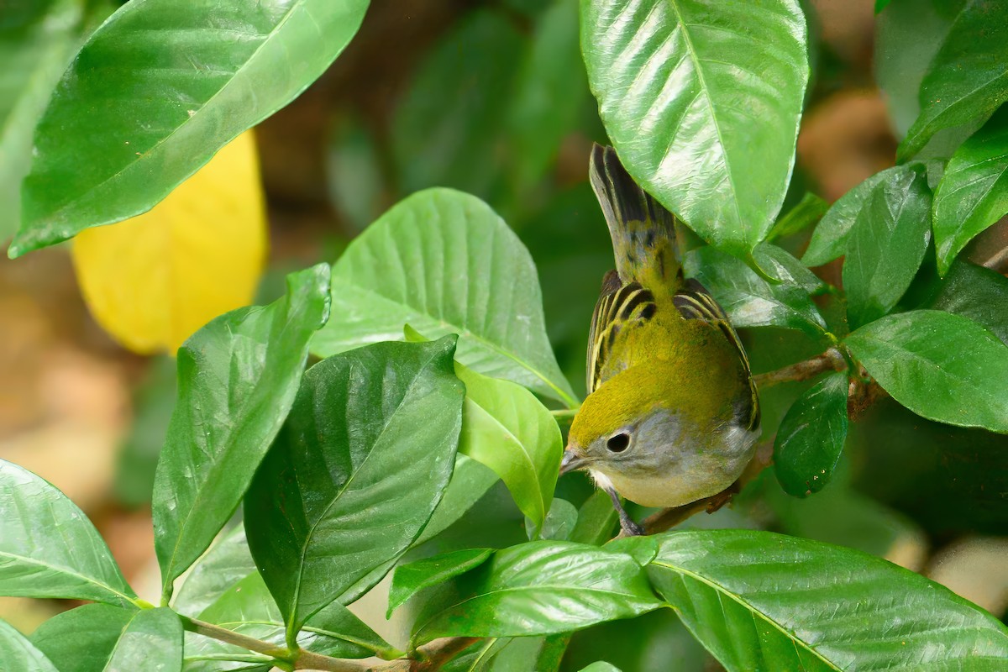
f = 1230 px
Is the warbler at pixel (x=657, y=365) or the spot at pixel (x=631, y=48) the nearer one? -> the spot at pixel (x=631, y=48)
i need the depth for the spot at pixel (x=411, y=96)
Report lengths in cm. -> ~47.4 cm
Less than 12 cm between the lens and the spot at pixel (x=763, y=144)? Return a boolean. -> false
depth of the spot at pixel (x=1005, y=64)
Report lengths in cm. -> ~26.6 cm
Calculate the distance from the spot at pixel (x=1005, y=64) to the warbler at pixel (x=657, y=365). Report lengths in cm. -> ~11.4 cm
